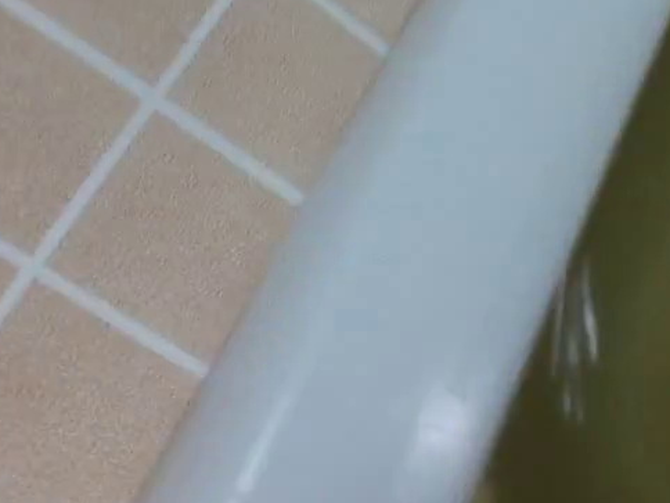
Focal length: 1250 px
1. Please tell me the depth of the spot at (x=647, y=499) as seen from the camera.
244 millimetres
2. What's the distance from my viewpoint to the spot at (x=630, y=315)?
252 millimetres
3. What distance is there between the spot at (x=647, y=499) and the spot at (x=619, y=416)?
17 millimetres
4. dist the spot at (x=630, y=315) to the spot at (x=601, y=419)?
23 millimetres
